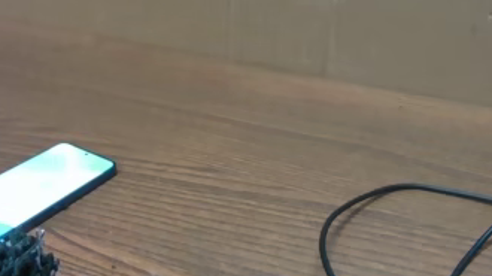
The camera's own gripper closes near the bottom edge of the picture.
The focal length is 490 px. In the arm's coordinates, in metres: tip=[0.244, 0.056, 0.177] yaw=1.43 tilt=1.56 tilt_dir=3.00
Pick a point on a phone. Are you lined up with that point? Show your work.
Phone: at (12, 202)
Spot straight below the gripper: below the image
Error right in the image ≈ -0.220 m
Error up in the image ≈ 0.238 m
Image right, in the arm's axes = (cos(yaw), sin(yaw)) = (cos(1.43), sin(1.43)) = (0.140, 0.990)
Image up, in the arm's axes = (-sin(yaw), cos(yaw)) = (-0.990, 0.140)
Move = error right × image right + error up × image up = -0.220 × (0.140, 0.990) + 0.238 × (-0.990, 0.140) = (-0.266, -0.184) m
Target = tip + move = (0.244, 0.056) + (-0.266, -0.184) = (-0.022, -0.128) m
Length of the move = √((-0.266)² + (-0.184)²) = 0.323 m
Lined up (within 0.02 m)? 0.323 ≥ 0.02, so no
